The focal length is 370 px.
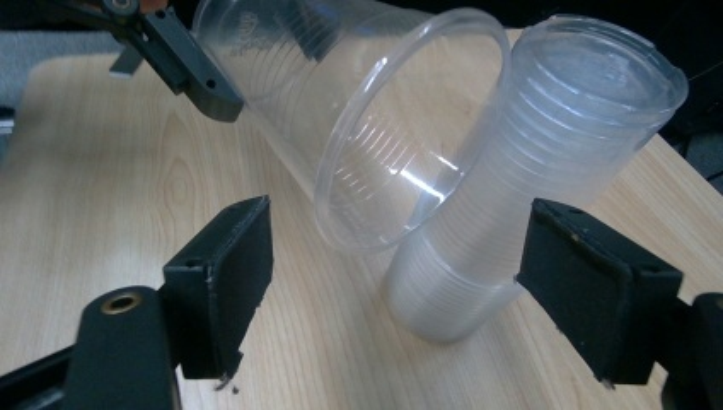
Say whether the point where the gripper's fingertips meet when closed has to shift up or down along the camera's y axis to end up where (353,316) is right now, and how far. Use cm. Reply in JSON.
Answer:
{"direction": "down", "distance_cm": 6.3}

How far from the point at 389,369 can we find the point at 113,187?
0.24 meters

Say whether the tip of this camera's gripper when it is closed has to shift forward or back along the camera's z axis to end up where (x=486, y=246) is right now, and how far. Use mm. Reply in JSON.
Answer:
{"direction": "forward", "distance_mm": 38}

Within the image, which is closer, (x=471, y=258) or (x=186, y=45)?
(x=186, y=45)

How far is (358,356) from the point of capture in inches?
8.88

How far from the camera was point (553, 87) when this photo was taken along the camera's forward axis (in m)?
0.10

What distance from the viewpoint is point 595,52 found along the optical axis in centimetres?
11.1

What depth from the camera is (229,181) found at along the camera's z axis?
28.9 cm

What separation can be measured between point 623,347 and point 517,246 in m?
0.08

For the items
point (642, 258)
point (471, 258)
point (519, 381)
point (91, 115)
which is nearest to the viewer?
point (642, 258)

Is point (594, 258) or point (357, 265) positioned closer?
point (594, 258)

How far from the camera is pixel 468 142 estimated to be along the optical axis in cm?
13.6

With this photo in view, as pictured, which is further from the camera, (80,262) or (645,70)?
(80,262)

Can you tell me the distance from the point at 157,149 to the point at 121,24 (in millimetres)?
199

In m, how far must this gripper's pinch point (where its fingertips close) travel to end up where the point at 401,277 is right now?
0.10

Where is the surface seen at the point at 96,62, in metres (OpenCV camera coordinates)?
(-0.251, -0.137, 0.349)

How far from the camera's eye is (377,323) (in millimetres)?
238

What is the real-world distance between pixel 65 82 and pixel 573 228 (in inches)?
16.34

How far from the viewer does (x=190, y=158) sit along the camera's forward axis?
0.975 feet

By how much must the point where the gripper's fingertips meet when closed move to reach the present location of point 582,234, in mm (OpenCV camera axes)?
(37, -2, -36)

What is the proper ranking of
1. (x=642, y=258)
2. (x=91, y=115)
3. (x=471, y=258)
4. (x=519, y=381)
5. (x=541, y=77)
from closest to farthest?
(x=642, y=258)
(x=541, y=77)
(x=471, y=258)
(x=519, y=381)
(x=91, y=115)

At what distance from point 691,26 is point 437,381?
55.10 inches

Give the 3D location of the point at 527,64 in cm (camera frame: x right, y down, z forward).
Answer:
(5.0, -4.2, 11.0)

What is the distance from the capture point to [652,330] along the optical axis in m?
0.07

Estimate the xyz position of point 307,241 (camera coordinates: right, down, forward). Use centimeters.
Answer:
(-3.8, 2.6, 26.7)

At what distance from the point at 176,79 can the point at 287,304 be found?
0.16 m

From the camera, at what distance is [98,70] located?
13.49 inches
